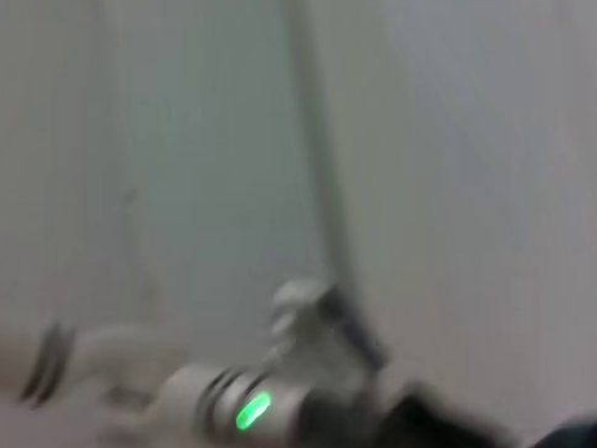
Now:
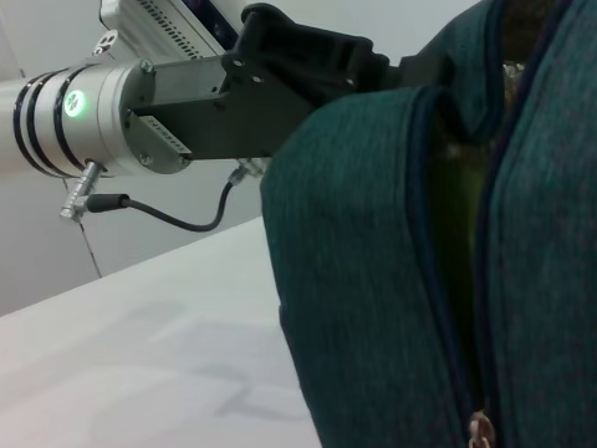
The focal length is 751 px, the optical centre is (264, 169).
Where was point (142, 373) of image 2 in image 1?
out of view
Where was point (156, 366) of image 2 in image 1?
out of view
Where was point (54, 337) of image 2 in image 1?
out of view
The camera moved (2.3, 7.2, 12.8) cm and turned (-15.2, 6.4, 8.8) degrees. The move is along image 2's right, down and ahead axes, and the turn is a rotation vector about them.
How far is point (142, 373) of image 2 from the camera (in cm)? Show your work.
Same point in image 1: out of view, so can't triangulate
Depth by eye: about 50.4 cm
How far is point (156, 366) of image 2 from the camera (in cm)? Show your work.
Same point in image 1: out of view, so can't triangulate
Depth by eye: about 51.1 cm
